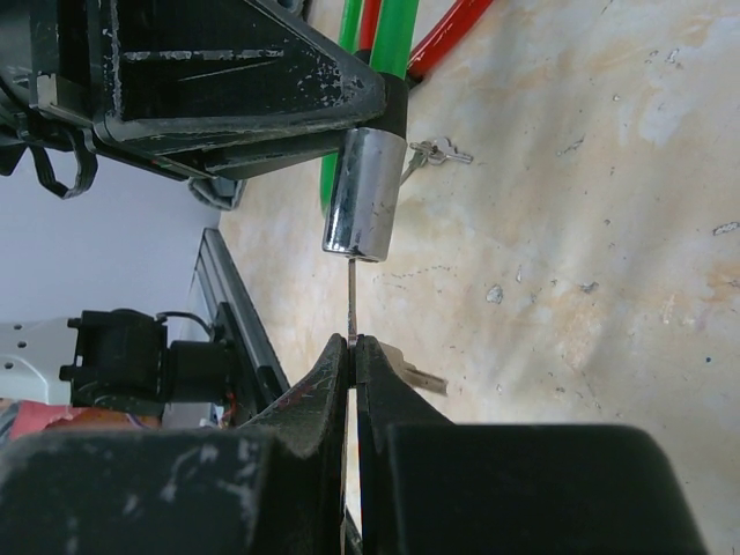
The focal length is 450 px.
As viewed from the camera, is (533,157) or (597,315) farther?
(533,157)

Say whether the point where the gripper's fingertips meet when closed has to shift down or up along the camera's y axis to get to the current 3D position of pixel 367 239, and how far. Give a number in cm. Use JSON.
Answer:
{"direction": "up", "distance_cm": 3.3}

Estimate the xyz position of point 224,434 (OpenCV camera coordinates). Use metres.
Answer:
(-0.011, 0.012, 0.034)

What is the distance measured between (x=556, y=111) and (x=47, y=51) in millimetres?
173

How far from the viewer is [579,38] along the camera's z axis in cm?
17.1

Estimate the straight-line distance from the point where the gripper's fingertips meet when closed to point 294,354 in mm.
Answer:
230

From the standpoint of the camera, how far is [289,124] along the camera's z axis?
13.6cm

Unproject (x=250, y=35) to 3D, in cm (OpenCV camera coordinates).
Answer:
(-3.7, -7.6, 13.9)

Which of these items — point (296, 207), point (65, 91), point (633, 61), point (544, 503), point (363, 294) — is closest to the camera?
point (544, 503)

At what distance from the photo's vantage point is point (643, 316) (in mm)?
140

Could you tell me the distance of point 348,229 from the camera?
14.0 cm

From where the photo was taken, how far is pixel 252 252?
19.43 inches

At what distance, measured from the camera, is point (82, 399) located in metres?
0.378

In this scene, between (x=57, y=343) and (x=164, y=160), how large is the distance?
0.303m

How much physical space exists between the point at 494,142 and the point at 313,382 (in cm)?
15.0

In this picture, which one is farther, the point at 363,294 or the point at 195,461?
the point at 363,294

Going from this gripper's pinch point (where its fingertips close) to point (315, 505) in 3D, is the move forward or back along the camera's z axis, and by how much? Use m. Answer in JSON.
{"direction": "back", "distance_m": 0.098}

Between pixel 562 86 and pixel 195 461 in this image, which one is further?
pixel 562 86

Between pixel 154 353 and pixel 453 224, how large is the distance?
324 millimetres

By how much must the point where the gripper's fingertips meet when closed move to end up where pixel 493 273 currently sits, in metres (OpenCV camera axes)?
(0.057, -0.024, 0.046)

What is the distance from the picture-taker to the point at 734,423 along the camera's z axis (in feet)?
0.385

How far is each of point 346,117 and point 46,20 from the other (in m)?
0.092

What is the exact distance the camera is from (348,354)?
12.7 cm

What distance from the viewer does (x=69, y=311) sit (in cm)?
68.0

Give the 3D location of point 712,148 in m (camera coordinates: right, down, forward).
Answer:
(0.099, -0.038, 0.129)

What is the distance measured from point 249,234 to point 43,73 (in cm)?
38.7

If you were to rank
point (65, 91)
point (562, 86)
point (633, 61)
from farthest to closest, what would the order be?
1. point (562, 86)
2. point (633, 61)
3. point (65, 91)
